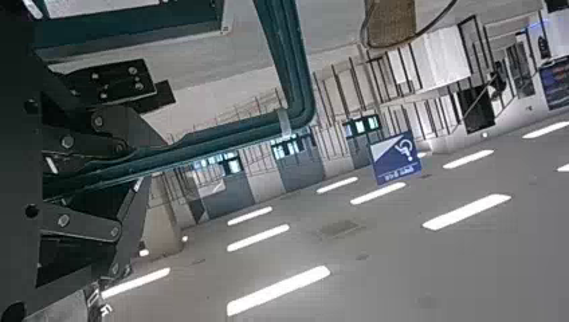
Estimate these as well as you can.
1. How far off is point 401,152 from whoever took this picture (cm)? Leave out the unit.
368.4
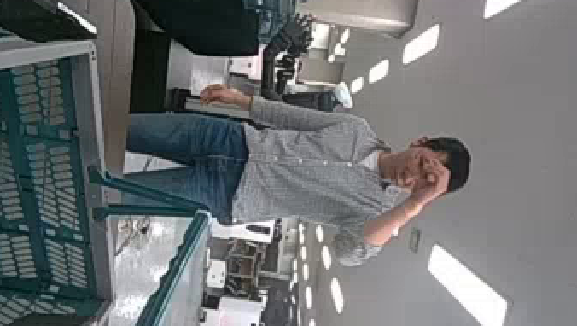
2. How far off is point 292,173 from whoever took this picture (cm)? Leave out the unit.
134.4
